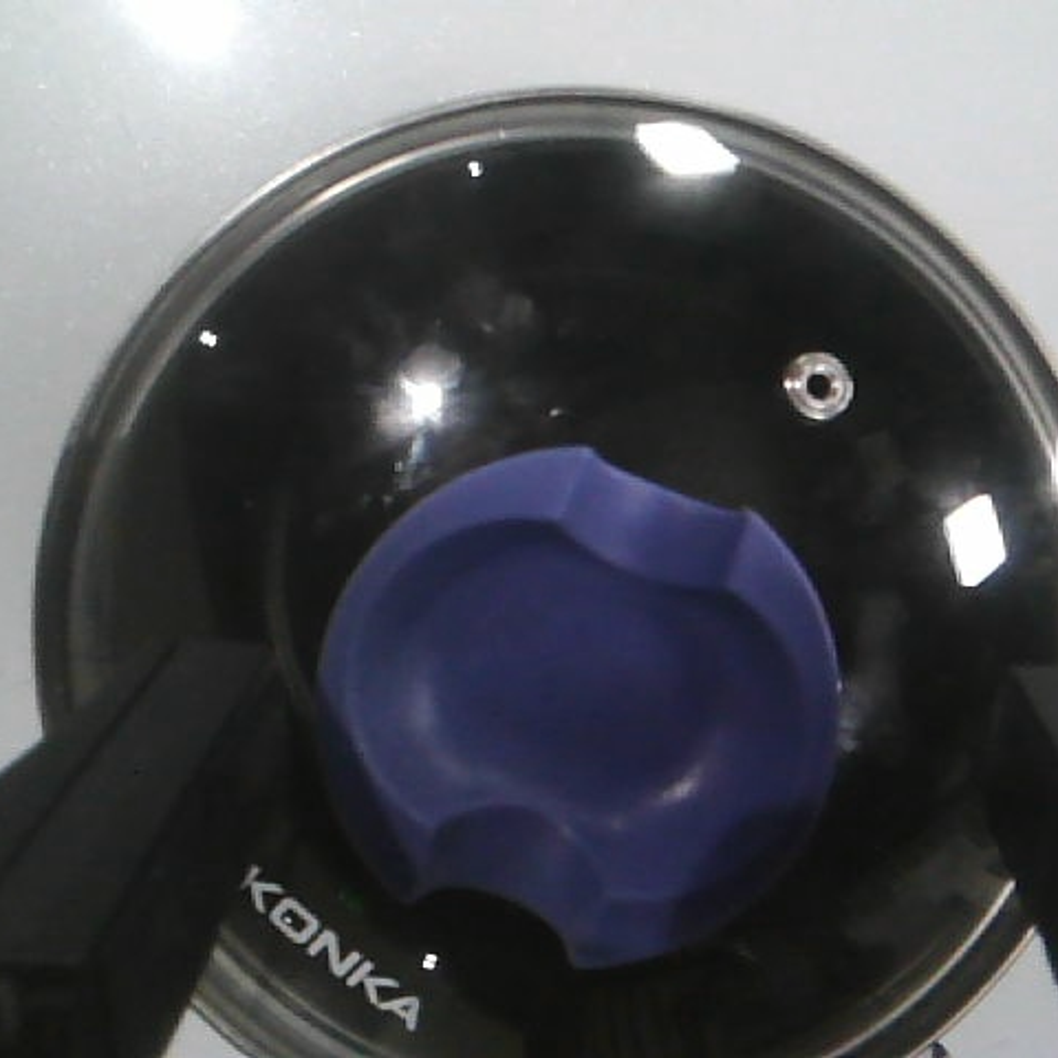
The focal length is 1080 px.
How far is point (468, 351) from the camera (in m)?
0.161
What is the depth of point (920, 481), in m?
0.164
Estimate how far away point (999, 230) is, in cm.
25.5
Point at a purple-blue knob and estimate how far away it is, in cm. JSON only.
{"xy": [580, 671], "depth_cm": 12.1}
